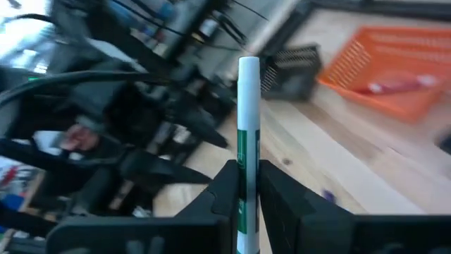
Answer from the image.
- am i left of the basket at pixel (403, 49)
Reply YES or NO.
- YES.
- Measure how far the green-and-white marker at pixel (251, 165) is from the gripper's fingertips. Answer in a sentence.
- The green-and-white marker at pixel (251, 165) lies roughly 1.6 cm from the fingertips.
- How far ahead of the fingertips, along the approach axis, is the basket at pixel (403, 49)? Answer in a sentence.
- In the gripper's forward direction, the gap from the tips to the basket at pixel (403, 49) measures 25.9 cm.
